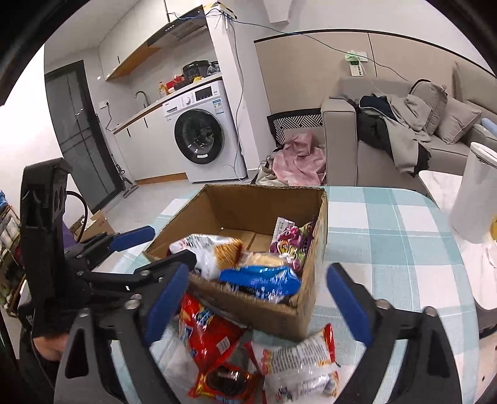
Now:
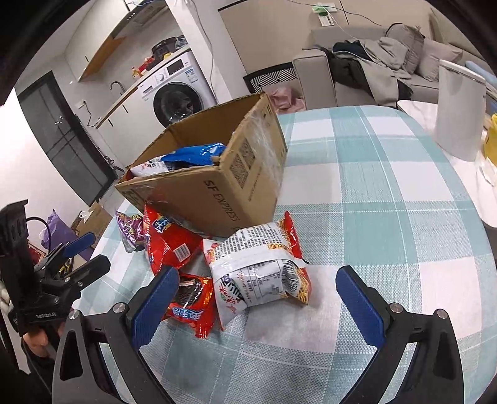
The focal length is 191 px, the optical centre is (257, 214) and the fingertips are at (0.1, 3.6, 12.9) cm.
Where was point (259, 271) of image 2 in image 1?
[310, 384]
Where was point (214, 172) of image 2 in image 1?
[292, 316]
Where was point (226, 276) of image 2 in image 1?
[284, 388]
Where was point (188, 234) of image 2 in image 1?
[229, 326]
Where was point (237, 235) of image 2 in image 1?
[293, 353]
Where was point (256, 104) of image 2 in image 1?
[320, 213]
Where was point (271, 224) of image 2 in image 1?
[317, 338]
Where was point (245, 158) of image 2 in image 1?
[310, 286]
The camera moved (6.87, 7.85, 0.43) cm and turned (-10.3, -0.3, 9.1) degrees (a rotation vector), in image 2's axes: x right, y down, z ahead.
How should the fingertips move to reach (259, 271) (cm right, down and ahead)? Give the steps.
In image 1: (310, 384)
Lens distortion: too large to triangulate
Depth ≈ 13.4 cm
Right of the camera = (x - centre x) · depth / focal length = (259 - 257) · 13.4 / 191 = 0.1 cm
Down from the camera = (y - centre y) · depth / focal length = (271 - 214) · 13.4 / 191 = 4.0 cm
From the fingertips = (right, down, depth) - fingertips = (0.1, 4.0, 13.4) - (0.1, 3.6, 12.9) = (0.0, 0.4, 0.5) cm
If I closed now, would that point be between the fingertips? yes
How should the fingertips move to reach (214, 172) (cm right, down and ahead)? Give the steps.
In image 1: (292, 316)
Lens distortion: too large to triangulate
Depth ≈ 13.6 cm
Right of the camera = (x - centre x) · depth / focal length = (214 - 257) · 13.6 / 191 = -3.1 cm
Down from the camera = (y - centre y) · depth / focal length = (172 - 214) · 13.6 / 191 = -3.0 cm
From the fingertips = (right, down, depth) - fingertips = (-3.1, -3.0, 13.6) - (0.1, 3.6, 12.9) = (-3.2, -6.6, 0.7) cm
If I closed now, would that point be between the fingertips? no
